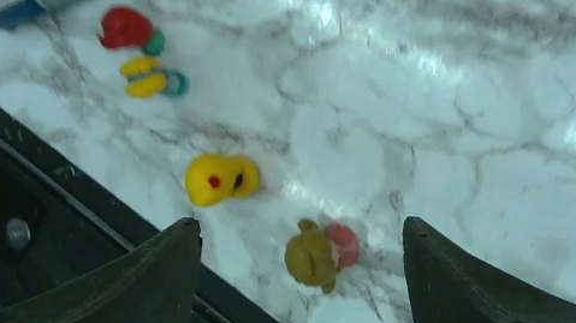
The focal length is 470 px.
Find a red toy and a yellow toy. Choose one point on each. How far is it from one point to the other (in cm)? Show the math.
Red toy: at (128, 28), depth: about 33.9 cm
Yellow toy: at (215, 175), depth: about 30.8 cm
Gap in the image plane: about 12.8 cm
Depth gap = 33.9 - 30.8 = 3.1 cm
Straight-line distance = sqrt(gap in the image plane^2 + depth gap^2) = sqrt(12.8^2 + 3.1^2) = 13.2 cm
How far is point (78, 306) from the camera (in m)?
0.080
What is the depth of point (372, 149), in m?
0.322
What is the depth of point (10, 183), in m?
0.439
